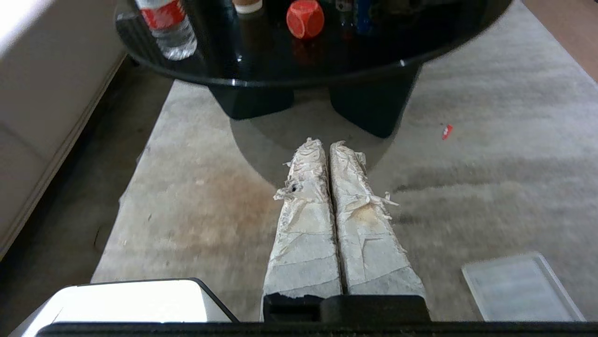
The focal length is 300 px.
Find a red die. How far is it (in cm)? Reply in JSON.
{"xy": [302, 32], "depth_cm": 52.4}
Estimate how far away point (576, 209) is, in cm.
73.9
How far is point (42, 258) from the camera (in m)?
0.839
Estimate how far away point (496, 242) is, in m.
0.713
